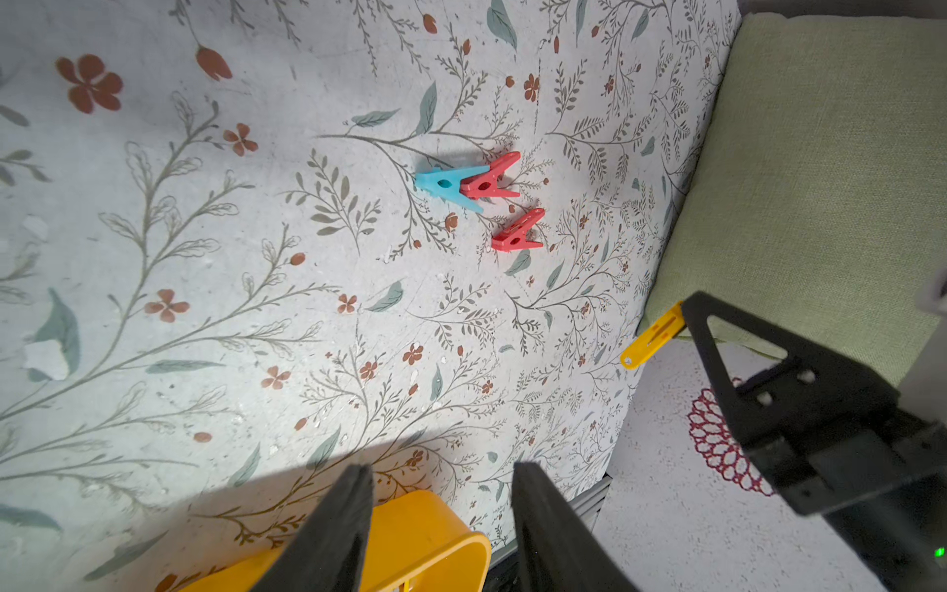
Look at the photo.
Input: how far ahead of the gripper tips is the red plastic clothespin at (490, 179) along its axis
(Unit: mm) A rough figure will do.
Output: 172 millimeters
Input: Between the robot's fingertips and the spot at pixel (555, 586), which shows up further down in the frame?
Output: the spot at pixel (555, 586)
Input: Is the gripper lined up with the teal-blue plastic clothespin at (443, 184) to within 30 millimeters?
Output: no
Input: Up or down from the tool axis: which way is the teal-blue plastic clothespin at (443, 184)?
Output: up
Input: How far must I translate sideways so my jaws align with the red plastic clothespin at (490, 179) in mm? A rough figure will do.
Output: 27 millimeters right
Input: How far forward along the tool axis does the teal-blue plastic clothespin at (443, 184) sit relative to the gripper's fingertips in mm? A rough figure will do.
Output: 155 millimeters
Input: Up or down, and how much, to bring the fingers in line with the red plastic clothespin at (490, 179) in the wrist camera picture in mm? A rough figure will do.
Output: 51 millimeters up
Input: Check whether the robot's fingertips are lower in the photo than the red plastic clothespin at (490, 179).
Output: yes
